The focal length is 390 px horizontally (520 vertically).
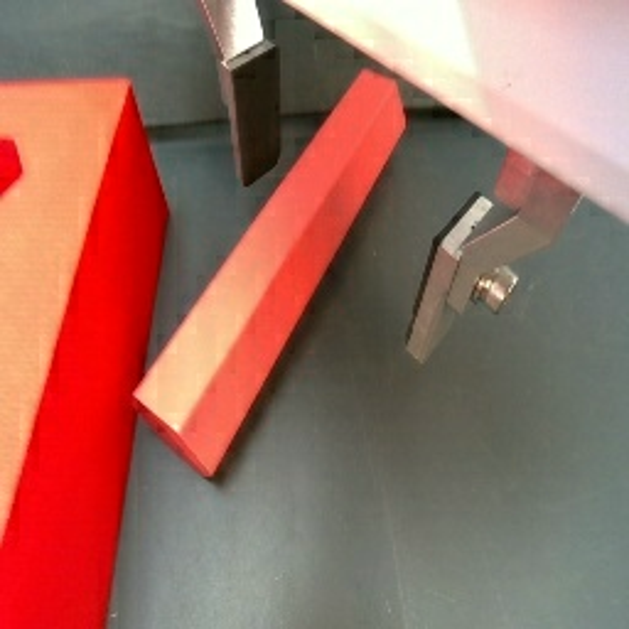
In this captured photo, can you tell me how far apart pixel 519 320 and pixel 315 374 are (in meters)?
0.086

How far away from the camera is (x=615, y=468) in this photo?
130 millimetres

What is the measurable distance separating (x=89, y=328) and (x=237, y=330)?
43mm

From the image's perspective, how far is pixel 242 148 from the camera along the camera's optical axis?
0.525ft

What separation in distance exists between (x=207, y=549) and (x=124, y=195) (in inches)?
3.81

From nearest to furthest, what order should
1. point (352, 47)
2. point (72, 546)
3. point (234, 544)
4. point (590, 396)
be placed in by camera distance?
point (72, 546) → point (234, 544) → point (590, 396) → point (352, 47)

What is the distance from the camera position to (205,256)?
0.173 meters

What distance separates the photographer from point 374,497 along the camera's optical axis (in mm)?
127

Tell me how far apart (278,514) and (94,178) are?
0.101 meters

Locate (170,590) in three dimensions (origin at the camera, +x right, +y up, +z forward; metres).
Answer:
(-0.041, -0.062, 0.115)

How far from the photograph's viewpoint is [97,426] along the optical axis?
0.114 metres

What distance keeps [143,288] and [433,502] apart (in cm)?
12.3

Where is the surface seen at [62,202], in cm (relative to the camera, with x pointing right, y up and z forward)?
(-7.5, 2.6, 11.7)

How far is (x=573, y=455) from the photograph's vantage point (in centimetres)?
13.2

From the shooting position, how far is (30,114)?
5.42 inches

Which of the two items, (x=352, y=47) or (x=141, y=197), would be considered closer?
(x=141, y=197)

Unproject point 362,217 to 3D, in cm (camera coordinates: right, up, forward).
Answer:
(2.6, 3.5, 18.3)

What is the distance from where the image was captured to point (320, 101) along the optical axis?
0.667ft

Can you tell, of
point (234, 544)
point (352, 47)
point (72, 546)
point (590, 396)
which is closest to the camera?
point (72, 546)

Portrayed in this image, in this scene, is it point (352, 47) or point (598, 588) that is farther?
point (352, 47)

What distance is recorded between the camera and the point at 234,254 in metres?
0.131

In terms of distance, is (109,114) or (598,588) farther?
(109,114)

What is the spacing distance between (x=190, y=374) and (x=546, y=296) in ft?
0.477
